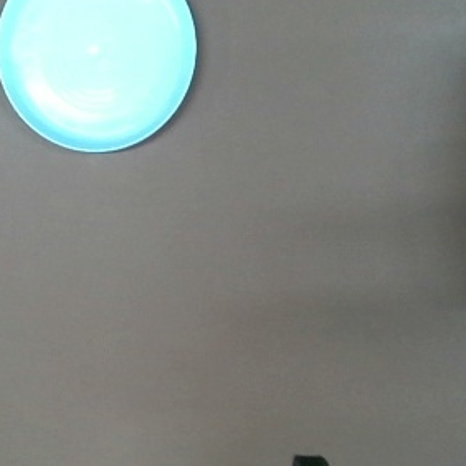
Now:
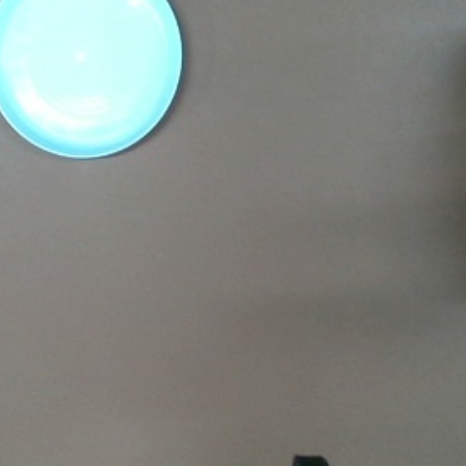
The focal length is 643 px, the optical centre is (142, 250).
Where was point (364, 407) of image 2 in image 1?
[367, 411]
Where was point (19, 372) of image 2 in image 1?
[20, 366]
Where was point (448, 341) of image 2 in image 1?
[454, 347]
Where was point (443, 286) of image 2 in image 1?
[451, 293]
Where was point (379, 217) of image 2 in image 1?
[389, 221]
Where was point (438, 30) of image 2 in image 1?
[456, 34]
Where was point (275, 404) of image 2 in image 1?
[277, 405]
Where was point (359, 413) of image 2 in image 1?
[362, 418]
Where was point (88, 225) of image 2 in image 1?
[95, 220]
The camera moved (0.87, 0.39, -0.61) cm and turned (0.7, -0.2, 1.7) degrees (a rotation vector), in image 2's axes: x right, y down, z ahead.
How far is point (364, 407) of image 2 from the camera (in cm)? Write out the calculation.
In image 1: (367, 411)
Lens distortion: small
With the camera's turn undone = (367, 411) rotated by (-0.7, 0.2, -1.7) degrees = (375, 413)
Disparity in x = 375 − 364 = 11 px
Pixels from centre = 375 − 142 = 233 px
Depth = (focal length × move right − pixels from centre × move ahead) / disparity = (643 × 0.87 − 233 × (-0.61)) / 11 = (559.41 − (-142.13)) / 11 = 701.54 / 11 = 63.8 cm
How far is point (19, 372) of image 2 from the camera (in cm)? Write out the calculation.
In image 1: (20, 366)
Lens distortion: small
With the camera's turn undone = (20, 366) rotated by (-0.7, 0.2, -1.7) degrees = (26, 378)
Disparity in x = 26 − 19 = 7 px, too small to triangulate
Estimated depth ≈ 66.4 cm
